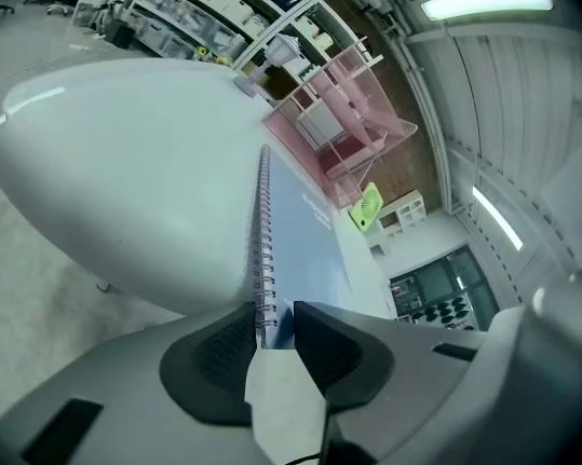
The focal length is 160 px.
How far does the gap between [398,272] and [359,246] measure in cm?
405.4

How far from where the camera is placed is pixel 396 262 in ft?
12.157

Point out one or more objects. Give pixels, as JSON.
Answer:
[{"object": "spiral binding", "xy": [262, 267]}]

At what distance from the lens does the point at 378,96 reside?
287mm

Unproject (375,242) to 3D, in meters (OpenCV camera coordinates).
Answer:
(1.903, 0.232, 3.538)

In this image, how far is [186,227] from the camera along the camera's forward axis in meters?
0.086

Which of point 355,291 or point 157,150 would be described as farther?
point 355,291

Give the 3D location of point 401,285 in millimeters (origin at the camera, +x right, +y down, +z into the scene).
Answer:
(2923, 1414, 3892)

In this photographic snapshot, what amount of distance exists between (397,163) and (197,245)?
3.719m

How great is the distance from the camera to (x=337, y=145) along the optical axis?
0.544m

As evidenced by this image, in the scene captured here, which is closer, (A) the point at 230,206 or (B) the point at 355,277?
(A) the point at 230,206

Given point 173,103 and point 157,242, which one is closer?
point 157,242

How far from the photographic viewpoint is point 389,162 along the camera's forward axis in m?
2.793

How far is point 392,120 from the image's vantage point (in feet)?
1.031

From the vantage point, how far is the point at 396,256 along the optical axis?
3.761 m

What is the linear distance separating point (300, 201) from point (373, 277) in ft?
1.256

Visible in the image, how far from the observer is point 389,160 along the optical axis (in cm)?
276.1

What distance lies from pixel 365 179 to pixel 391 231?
1.625 meters
